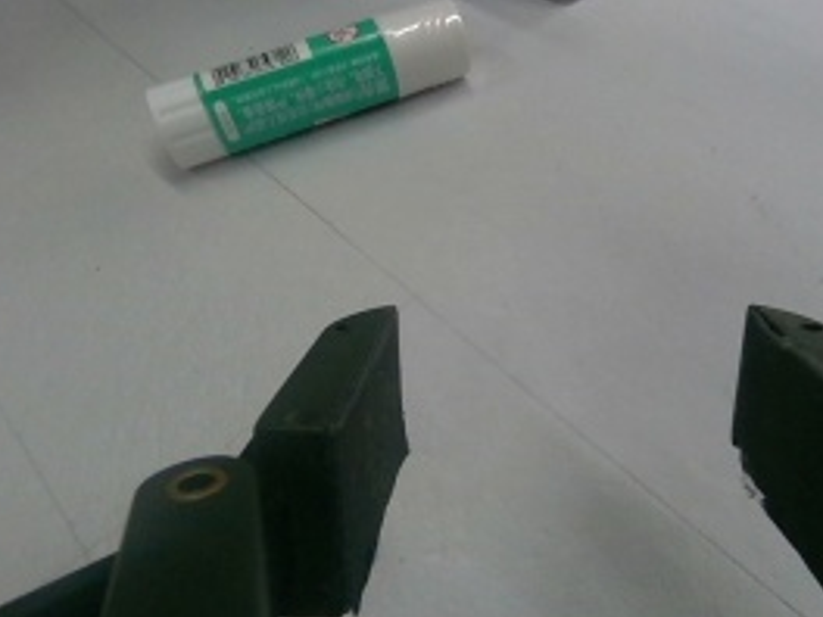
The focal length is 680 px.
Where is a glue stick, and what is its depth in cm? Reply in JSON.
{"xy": [241, 104], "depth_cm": 19.8}
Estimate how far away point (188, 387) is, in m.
0.166
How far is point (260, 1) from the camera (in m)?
0.268
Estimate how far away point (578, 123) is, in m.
0.212
